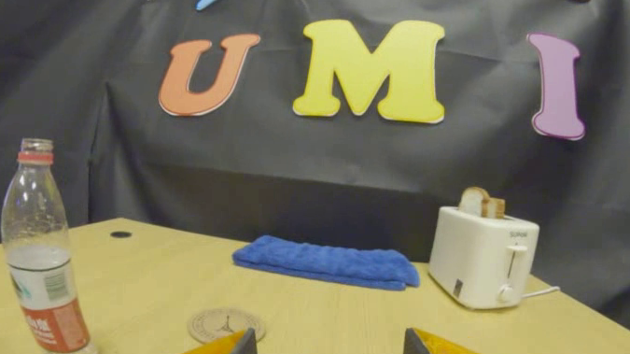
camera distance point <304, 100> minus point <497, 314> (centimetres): 38.5
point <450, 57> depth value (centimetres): 65.8
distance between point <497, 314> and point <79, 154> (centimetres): 132.7
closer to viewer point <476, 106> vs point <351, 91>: point <476, 106>
